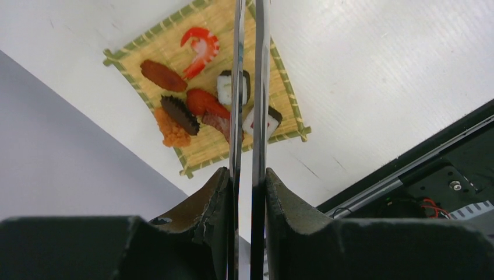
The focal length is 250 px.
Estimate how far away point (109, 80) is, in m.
0.385
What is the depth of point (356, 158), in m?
0.376
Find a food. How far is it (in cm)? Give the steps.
Position in the image: (155, 71)
Endpoints: (142, 63), (184, 90)
Span in pixels = √((184 - 142)² + (90 - 63)²) = 50 px
Actual span ≈ 6.5 cm
Depth = focal length · actual span / span in pixels = 250 · 6.5 / 50 = 32.5 cm
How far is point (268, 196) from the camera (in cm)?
10.9
